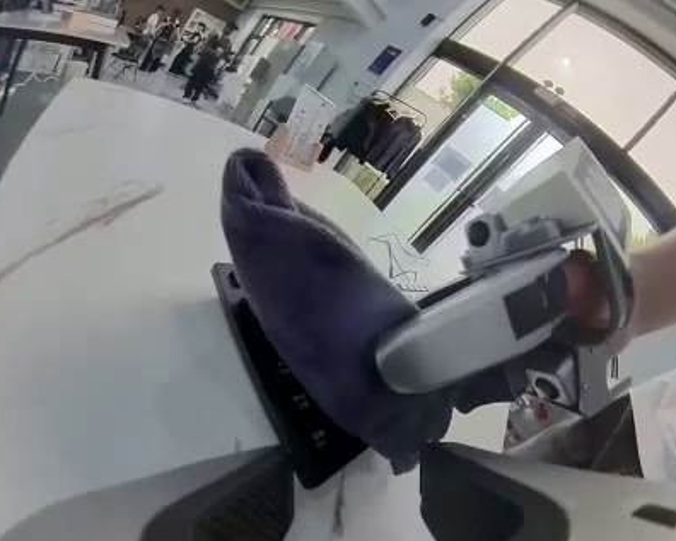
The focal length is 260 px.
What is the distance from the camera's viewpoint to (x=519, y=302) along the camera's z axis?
0.10 metres

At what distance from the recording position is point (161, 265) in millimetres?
143

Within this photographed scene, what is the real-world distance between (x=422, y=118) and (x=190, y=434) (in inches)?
132.80

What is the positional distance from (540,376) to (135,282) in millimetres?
242

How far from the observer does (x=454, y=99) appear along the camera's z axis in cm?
287.5

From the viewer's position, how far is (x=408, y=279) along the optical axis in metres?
0.43

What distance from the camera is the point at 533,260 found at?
0.12m

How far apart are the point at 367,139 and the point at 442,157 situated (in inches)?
35.68

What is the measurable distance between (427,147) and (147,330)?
11.331 ft

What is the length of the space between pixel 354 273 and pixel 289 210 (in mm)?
37

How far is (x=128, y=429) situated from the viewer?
0.07 meters

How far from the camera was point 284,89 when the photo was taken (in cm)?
347.0

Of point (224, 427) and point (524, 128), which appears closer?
point (224, 427)

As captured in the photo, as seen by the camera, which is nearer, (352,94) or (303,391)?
(303,391)

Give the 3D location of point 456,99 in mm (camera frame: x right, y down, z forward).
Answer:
(1422, -2210, 2864)

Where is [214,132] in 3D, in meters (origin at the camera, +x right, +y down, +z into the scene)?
(-0.198, -0.228, 0.387)

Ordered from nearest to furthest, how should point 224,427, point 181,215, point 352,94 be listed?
point 224,427 < point 181,215 < point 352,94

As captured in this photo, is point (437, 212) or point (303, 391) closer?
point (303, 391)

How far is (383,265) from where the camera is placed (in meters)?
0.39

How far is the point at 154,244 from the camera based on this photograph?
0.496ft

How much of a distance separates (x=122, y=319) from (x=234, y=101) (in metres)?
5.39

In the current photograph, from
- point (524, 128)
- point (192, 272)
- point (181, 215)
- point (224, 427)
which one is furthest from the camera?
point (524, 128)

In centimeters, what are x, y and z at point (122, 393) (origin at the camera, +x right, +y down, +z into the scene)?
(-8.8, 4.5, 7.9)
